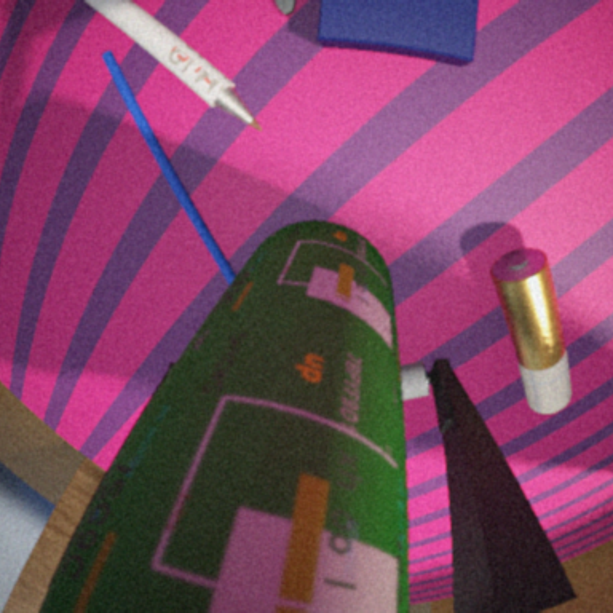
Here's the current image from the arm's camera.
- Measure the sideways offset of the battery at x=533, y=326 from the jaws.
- 0.078 m right
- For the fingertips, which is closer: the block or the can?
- the can
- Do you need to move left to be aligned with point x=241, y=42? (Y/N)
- Y
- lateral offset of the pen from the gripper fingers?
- 0.038 m left
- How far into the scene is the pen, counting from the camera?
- 0.083 m
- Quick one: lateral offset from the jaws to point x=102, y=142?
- 0.078 m left
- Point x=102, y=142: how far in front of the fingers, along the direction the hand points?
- 0.047 m
